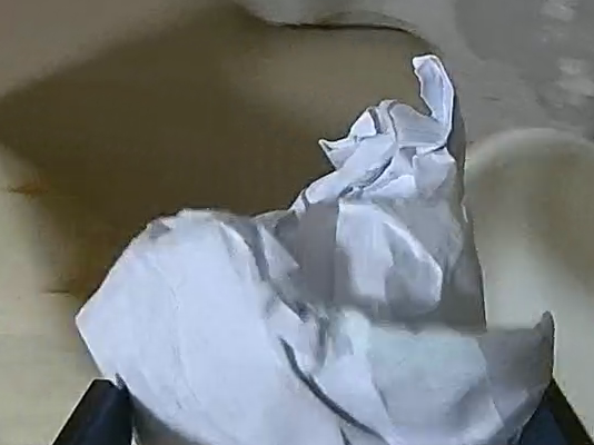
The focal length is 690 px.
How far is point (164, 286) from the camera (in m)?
0.105
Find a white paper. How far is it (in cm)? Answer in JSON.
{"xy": [308, 358], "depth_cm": 9.1}
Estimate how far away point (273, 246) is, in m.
0.102
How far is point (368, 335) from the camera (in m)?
0.088
